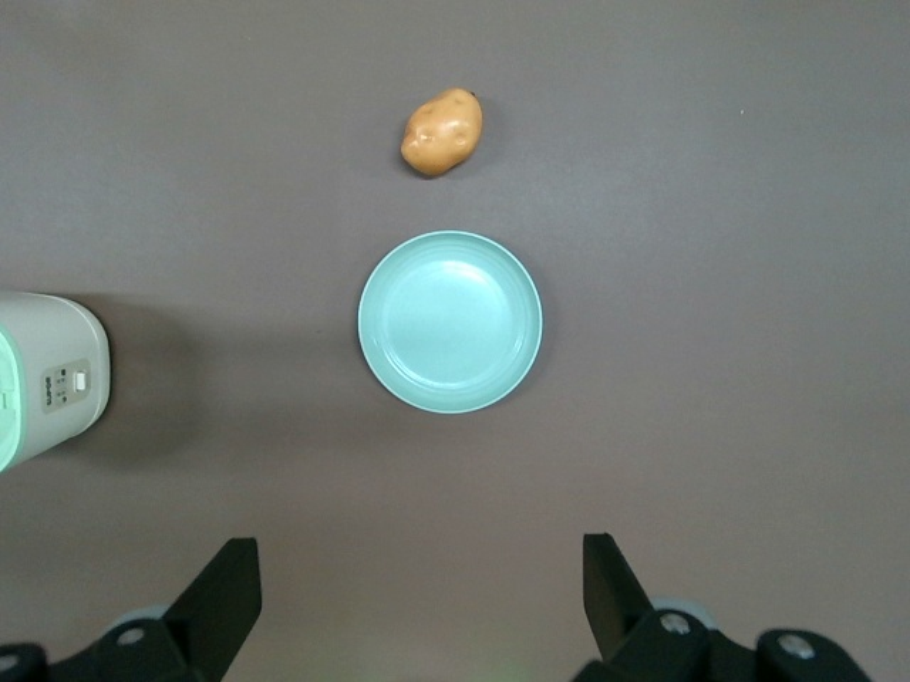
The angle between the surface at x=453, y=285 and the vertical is 89°.
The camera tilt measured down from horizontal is 82°.
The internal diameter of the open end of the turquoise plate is 7 in.
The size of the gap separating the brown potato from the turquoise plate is 2 in.
